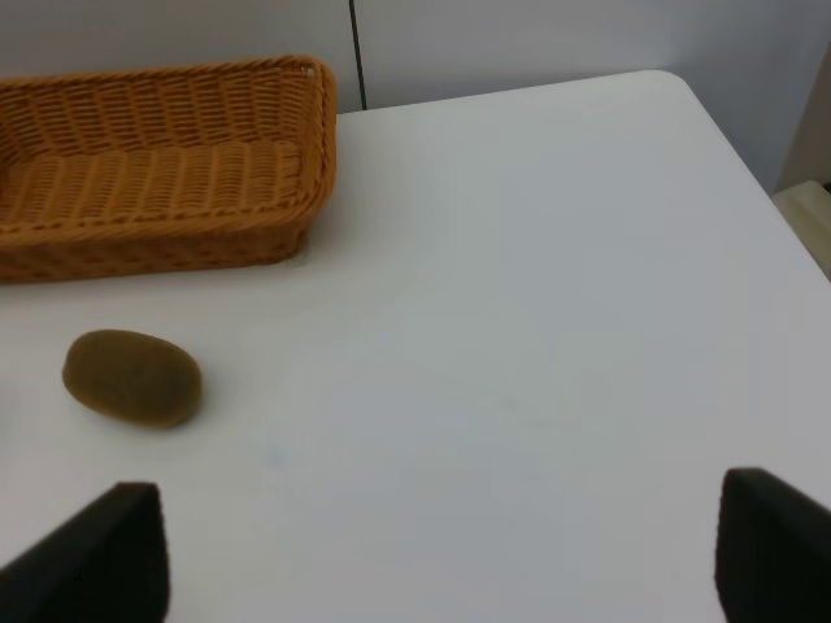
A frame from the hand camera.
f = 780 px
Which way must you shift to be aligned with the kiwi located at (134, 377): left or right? Left.
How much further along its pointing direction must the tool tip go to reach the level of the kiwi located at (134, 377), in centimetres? ~28.7 centimetres.
